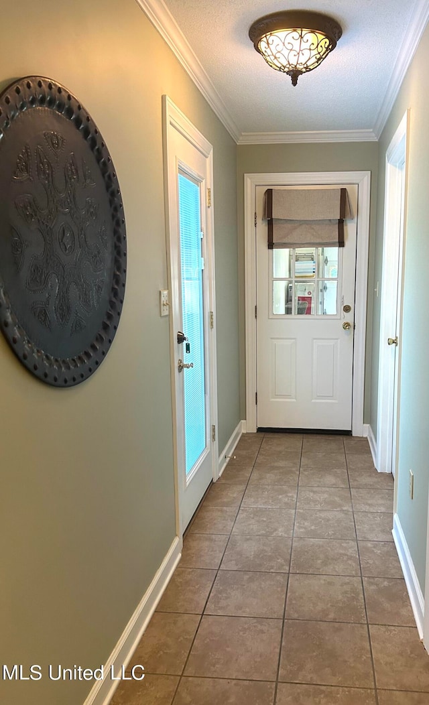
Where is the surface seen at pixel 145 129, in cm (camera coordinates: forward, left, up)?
(196, 26, 84)

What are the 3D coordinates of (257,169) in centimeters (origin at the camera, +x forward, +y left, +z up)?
(405, -34, 143)

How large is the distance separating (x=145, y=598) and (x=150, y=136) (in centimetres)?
179

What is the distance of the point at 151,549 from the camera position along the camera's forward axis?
207cm

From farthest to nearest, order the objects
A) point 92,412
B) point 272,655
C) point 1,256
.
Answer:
point 272,655
point 92,412
point 1,256

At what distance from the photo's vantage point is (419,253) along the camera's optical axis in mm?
2158

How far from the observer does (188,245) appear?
8.85 feet

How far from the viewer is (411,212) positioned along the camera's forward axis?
7.72ft

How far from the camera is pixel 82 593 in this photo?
57.5 inches

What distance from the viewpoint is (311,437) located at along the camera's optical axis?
13.8ft

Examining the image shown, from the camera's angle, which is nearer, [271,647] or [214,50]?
[271,647]

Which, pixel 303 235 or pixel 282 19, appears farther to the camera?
pixel 303 235

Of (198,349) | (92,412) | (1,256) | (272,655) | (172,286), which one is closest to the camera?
(1,256)

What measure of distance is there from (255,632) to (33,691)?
0.97 m

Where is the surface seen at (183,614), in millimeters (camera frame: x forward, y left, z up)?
(2061, 124, -1042)

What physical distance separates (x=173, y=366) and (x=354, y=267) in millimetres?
2238

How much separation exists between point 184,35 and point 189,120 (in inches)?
16.0

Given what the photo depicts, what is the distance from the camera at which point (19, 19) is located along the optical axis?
3.68 feet

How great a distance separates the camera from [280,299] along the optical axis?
4.20 m

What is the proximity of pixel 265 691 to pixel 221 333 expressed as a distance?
7.36ft

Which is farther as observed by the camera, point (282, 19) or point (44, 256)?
point (282, 19)

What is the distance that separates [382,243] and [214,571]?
7.73 ft

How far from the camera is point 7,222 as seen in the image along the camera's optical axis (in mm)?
1072
